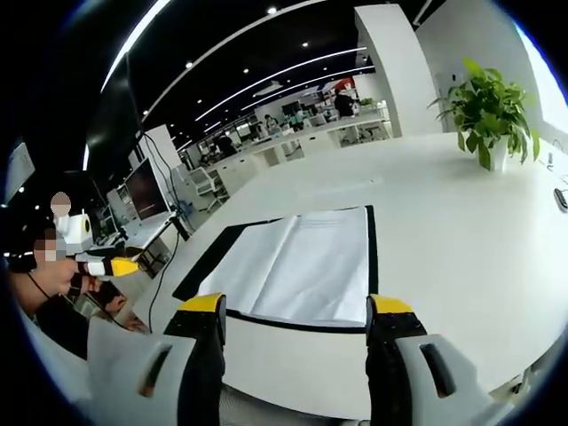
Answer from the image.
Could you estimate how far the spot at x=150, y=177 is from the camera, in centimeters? approximately 54.3 centimeters
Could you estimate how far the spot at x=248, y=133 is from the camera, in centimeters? approximately 511.8 centimeters
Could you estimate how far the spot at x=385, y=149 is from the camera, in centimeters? approximately 79.1 centimeters
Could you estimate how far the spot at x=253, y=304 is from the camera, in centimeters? approximately 29.6 centimeters
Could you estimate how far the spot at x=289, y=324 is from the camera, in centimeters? approximately 25.1 centimeters
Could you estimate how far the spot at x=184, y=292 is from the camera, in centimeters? approximately 40.1 centimeters
